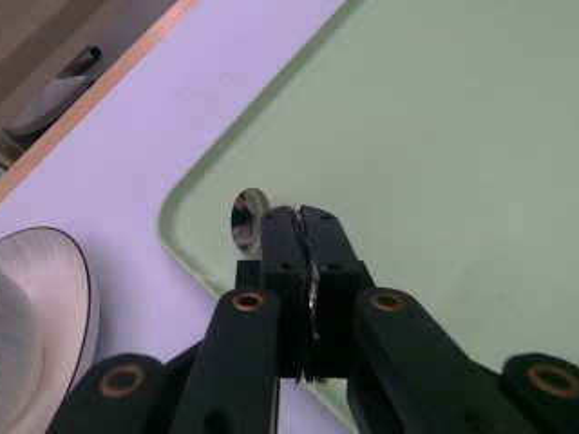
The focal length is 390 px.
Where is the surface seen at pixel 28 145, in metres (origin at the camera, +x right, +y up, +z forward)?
(-1.140, 0.312, 1.611)

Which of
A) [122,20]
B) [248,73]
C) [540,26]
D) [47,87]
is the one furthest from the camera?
[122,20]

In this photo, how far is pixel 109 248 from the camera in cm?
27.0

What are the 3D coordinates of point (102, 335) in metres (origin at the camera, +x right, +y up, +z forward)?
(-0.116, -0.073, 0.232)

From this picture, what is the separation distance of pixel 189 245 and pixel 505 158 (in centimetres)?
17.8

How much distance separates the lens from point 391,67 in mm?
258

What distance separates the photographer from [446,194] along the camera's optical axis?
200 millimetres

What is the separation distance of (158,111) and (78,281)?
0.165m

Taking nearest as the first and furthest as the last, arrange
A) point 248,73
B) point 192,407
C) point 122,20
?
point 192,407
point 248,73
point 122,20

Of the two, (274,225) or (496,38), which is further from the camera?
(496,38)

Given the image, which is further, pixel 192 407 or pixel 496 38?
pixel 496 38

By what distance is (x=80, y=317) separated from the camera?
234 millimetres

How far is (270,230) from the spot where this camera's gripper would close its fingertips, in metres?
0.012

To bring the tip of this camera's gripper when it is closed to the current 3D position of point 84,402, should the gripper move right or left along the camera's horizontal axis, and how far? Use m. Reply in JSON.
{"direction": "left", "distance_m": 0.027}

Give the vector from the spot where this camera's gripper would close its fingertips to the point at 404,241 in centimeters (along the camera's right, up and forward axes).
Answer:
(5.5, -0.4, 8.1)

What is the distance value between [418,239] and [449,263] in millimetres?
18

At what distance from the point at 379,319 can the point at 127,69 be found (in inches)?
18.23

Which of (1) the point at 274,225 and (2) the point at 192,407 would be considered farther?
(1) the point at 274,225

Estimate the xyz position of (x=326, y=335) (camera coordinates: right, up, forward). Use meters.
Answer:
(0.008, -0.025, 0.084)

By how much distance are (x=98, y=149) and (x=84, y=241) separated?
10.0 centimetres

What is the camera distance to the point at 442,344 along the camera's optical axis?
63 millimetres

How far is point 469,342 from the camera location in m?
0.164

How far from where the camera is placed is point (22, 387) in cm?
19.1

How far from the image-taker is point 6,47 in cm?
109.2

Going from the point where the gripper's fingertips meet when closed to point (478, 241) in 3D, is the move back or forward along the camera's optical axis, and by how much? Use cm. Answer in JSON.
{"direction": "forward", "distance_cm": 6.9}

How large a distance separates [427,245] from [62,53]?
141.8 centimetres

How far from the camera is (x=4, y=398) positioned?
0.177 m
